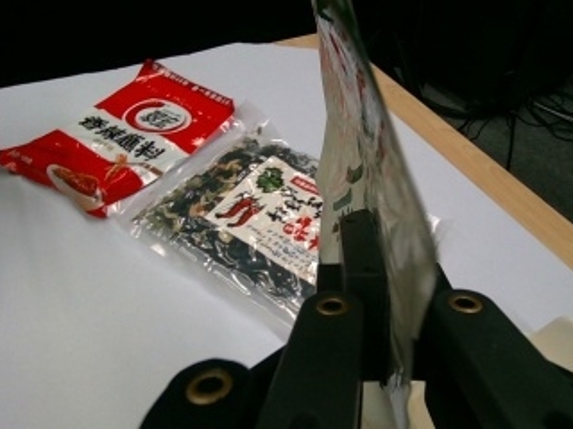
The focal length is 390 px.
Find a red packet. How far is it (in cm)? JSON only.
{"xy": [101, 156], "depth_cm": 40.4}
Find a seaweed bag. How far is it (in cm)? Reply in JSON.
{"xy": [228, 215], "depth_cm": 35.1}
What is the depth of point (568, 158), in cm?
157.9
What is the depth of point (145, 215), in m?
0.359
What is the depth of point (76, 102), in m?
0.475
